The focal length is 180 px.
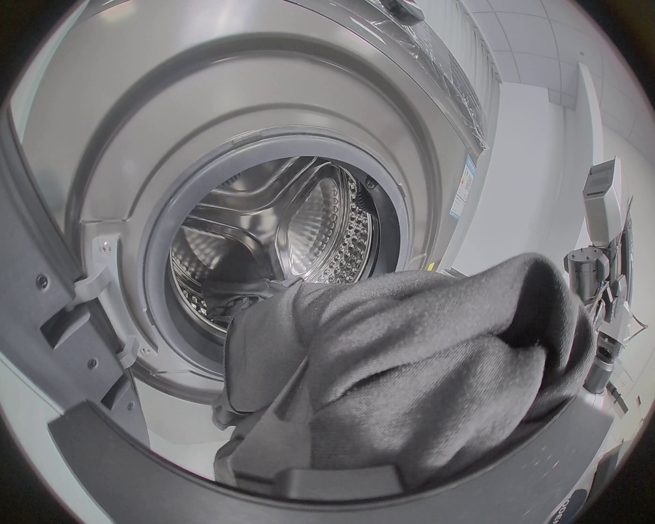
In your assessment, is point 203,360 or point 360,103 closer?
point 360,103

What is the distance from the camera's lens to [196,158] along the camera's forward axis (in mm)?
91

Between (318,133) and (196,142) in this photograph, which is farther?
(318,133)

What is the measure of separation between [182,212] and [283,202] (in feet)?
1.074

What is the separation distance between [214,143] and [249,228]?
0.317 meters

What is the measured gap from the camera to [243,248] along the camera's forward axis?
0.419m

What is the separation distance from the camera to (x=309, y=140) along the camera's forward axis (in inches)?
4.64

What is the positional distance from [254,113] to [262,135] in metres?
0.018

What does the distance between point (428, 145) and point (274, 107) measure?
180 millimetres

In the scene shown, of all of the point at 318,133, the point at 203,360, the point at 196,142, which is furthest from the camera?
the point at 203,360

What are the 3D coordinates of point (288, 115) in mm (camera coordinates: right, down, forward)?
(-28, -108, 106)

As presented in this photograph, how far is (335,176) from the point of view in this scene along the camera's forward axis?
18.53 inches

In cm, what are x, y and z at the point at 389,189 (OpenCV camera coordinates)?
(6.8, -7.9, 17.9)

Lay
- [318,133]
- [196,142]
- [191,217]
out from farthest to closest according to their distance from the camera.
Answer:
[191,217]
[318,133]
[196,142]

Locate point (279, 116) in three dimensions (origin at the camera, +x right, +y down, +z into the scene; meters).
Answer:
(-0.034, -0.105, 0.104)

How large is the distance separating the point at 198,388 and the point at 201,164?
274mm

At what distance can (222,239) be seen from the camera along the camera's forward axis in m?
0.385

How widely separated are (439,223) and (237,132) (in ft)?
0.996

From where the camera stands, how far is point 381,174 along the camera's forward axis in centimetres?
16.4

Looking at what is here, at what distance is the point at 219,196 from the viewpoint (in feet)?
1.102

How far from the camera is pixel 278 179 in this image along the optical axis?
1.265 ft

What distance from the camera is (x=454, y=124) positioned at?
0.171 m
